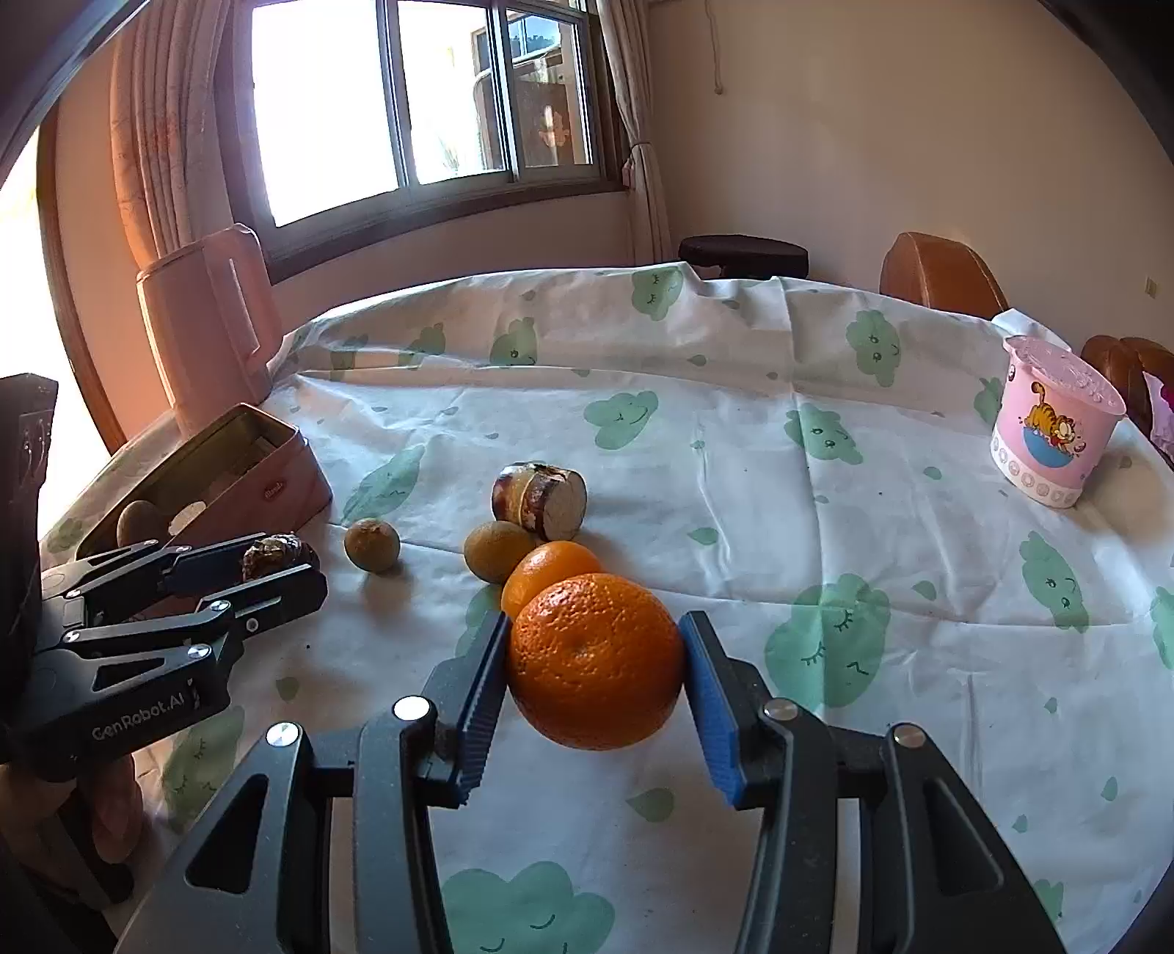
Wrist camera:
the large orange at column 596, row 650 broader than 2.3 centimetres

Yes

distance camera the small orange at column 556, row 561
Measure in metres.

0.150 metres

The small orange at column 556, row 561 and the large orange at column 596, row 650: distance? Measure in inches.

2.2 inches

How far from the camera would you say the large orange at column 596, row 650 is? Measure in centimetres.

9.6 centimetres

